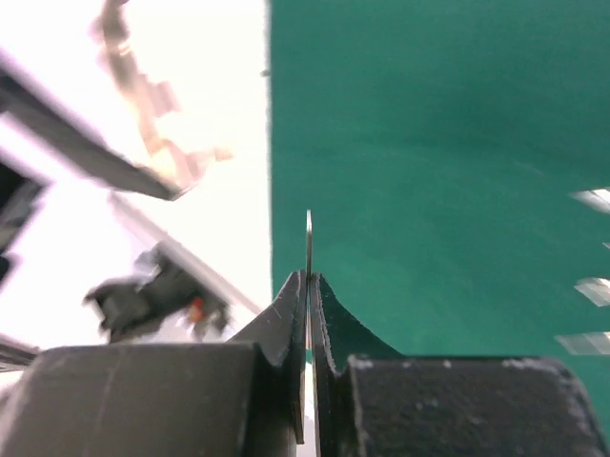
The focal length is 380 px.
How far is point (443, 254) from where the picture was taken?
0.904 ft

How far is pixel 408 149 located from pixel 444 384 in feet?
0.834

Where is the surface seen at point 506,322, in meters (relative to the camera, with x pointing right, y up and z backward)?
(0.135, -0.061, -0.258)

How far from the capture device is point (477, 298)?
0.878 ft

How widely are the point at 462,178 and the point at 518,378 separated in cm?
23.6

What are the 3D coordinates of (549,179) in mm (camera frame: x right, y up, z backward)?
(136, 32, -212)

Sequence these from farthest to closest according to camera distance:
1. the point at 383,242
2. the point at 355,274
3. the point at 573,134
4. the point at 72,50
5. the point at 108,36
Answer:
the point at 72,50 > the point at 108,36 > the point at 355,274 > the point at 383,242 > the point at 573,134

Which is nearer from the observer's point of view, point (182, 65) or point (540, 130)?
point (540, 130)

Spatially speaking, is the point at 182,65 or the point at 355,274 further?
the point at 182,65

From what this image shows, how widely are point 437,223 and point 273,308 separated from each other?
0.198 meters

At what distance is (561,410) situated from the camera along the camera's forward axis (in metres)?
0.030

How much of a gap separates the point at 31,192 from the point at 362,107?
22.0 cm

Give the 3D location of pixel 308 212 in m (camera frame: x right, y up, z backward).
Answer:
(-0.004, 0.020, -0.348)

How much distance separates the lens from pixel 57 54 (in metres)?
0.584

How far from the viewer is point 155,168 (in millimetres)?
577

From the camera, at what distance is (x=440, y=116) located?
244 millimetres

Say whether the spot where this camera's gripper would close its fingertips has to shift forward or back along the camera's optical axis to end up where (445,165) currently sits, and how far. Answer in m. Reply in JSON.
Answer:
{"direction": "forward", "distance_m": 0.103}

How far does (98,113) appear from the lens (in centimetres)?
66.1

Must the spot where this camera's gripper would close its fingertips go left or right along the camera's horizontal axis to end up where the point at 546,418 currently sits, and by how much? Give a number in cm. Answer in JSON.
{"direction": "right", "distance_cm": 2.0}

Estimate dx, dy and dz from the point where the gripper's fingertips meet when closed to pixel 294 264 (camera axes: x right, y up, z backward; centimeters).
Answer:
(-1.9, -1.4, -25.7)

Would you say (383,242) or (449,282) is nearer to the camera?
(449,282)

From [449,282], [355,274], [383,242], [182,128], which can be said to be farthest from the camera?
[182,128]

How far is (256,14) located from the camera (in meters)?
0.330

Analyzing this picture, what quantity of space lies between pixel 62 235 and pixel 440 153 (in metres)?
0.742

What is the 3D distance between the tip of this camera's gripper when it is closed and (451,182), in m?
0.151

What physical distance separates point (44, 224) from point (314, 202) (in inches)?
23.70

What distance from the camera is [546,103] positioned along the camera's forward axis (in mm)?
202
